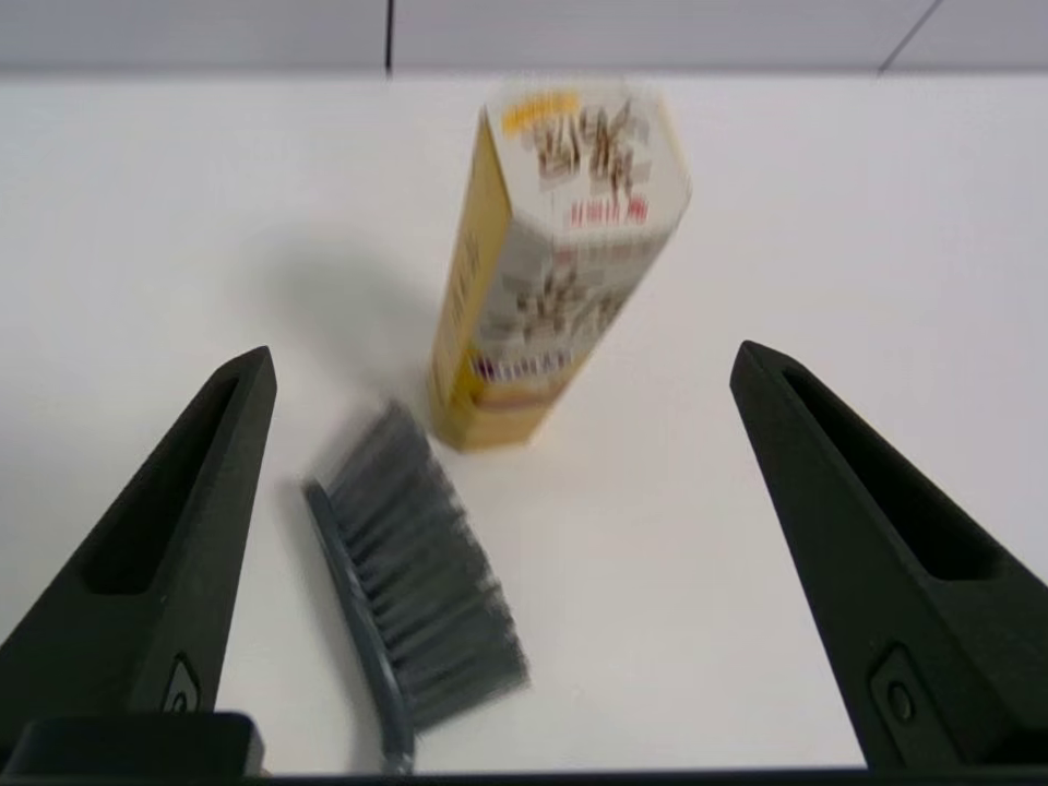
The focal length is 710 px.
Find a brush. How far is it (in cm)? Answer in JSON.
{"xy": [427, 612], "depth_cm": 33.6}
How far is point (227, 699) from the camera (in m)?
0.346
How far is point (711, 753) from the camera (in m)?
0.358
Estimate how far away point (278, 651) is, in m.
0.358
